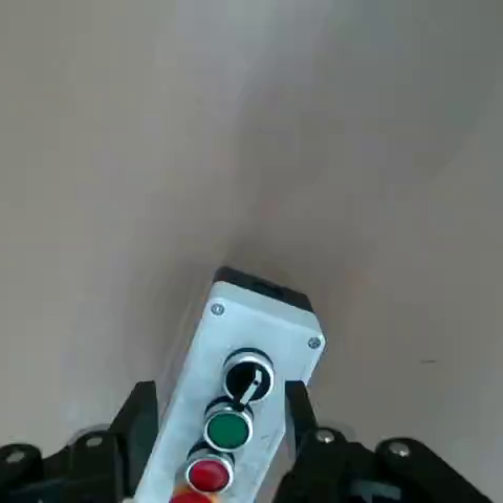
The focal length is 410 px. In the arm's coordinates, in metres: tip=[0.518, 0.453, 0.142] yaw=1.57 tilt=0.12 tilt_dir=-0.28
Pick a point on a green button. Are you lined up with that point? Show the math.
Green button: at (226, 429)
Going straight down, the gripper lands at: (233, 331)
Offset right in the picture ≈ -0.004 m
Offset up in the picture ≈ -0.049 m
Picture right, in the arm's axes = (cos(yaw), sin(yaw)) = (cos(1.57), sin(1.57)) = (0.001, 1.000)
Picture up, in the arm's axes = (-sin(yaw), cos(yaw)) = (-1.000, 0.001)
Move = offset right × picture right + offset up × picture up = -0.004 × (0.001, 1.000) + (-0.049) × (-1.000, 0.001) = (0.049, -0.004) m
Target = tip + move = (0.518, 0.453) + (0.049, -0.004) = (0.567, 0.449) m
Length of the move = √(0.049² + (-0.004)²) = 0.049 m
Lined up (within 0.02 m)? 0.049 ≥ 0.02, so no
